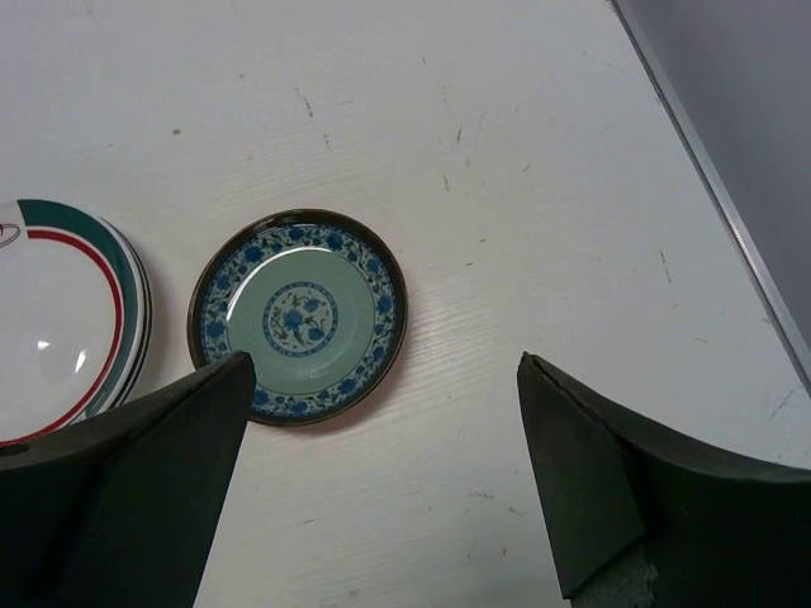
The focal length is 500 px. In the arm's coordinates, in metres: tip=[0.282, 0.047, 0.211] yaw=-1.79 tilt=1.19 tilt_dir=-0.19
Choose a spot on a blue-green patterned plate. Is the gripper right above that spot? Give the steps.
Blue-green patterned plate: pixel (302, 291)
Spot straight below the gripper: (416, 420)
Error right in the image ≈ -0.080 m
Error up in the image ≈ 0.087 m
Image right, in the arm's axes = (cos(yaw), sin(yaw)) = (cos(-1.79), sin(-1.79)) = (-0.217, -0.976)
Image up, in the arm's axes = (-sin(yaw), cos(yaw)) = (0.976, -0.217)
Move = error right × image right + error up × image up = -0.080 × (-0.217, -0.976) + 0.087 × (0.976, -0.217) = (0.102, 0.059) m
Target = tip + move = (0.282, 0.047) + (0.102, 0.059) = (0.384, 0.106) m
Length of the move = √(0.102² + 0.059²) = 0.118 m
Lined up (within 0.02 m)? 0.118 ≥ 0.02, so no
